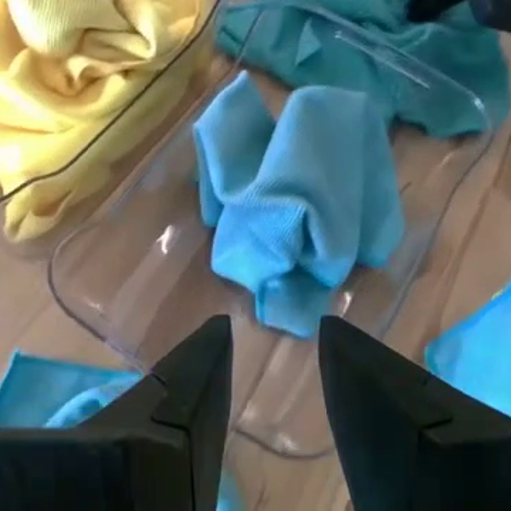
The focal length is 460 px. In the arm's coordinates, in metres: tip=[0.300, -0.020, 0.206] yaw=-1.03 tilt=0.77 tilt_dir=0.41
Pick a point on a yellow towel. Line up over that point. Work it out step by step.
Yellow towel: pixel (44, 63)
Going straight down, the gripper lands at: (217, 417)
Offset right in the picture ≈ -0.116 m
Offset up in the picture ≈ 0.196 m
Picture right, in the arm's axes = (cos(yaw), sin(yaw)) = (cos(-1.03), sin(-1.03)) = (0.515, -0.857)
Picture up, in the arm's axes = (-sin(yaw), cos(yaw)) = (0.857, 0.515)
Move = offset right · picture right + offset up · picture up = -0.116 · (0.515, -0.857) + 0.196 · (0.857, 0.515) = (0.108, 0.200) m
Target = tip + move = (0.300, -0.020) + (0.108, 0.200) = (0.408, 0.180) m
Distance to move = √(0.108² + 0.200²) = 0.227 m
Already lined up (within 0.02 m)? 0.227 ≥ 0.02, so no
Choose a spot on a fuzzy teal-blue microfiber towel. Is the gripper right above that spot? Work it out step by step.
Fuzzy teal-blue microfiber towel: pixel (297, 178)
Going straight down, the gripper lands at: (217, 417)
Offset right in the picture ≈ 0.037 m
Offset up in the picture ≈ 0.124 m
Picture right, in the arm's axes = (cos(yaw), sin(yaw)) = (cos(-1.03), sin(-1.03)) = (0.515, -0.857)
Picture up, in the arm's axes = (-sin(yaw), cos(yaw)) = (0.857, 0.515)
Move = offset right · picture right + offset up · picture up = 0.037 · (0.515, -0.857) + 0.124 · (0.857, 0.515) = (0.125, 0.032) m
Target = tip + move = (0.300, -0.020) + (0.125, 0.032) = (0.425, 0.012) m
Distance to move = √(0.125² + 0.032²) = 0.129 m
Lined up (within 0.02 m)? 0.129 ≥ 0.02, so no
